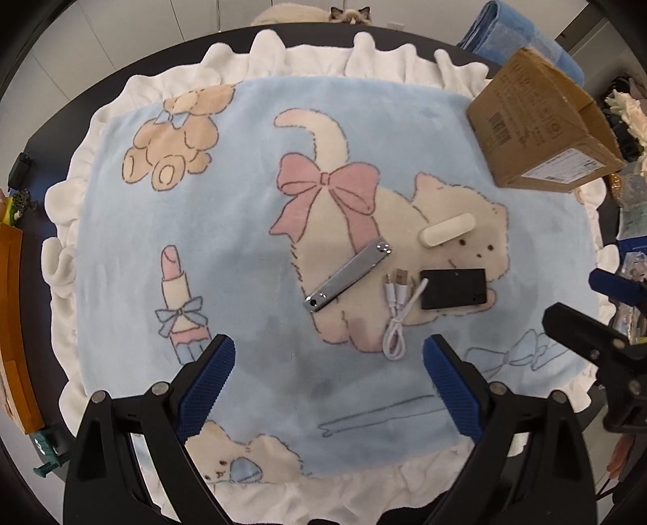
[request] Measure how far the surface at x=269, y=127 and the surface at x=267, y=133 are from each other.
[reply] 0.7 cm
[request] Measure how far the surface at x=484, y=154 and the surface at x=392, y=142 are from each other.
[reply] 11.9 cm
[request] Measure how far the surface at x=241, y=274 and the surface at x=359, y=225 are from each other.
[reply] 10.1 cm
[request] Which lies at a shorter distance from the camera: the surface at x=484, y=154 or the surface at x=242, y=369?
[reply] the surface at x=242, y=369
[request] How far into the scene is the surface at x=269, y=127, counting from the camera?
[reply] 19.7 cm
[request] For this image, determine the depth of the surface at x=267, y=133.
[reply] 19.6 cm
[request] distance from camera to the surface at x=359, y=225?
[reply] 19.7 cm
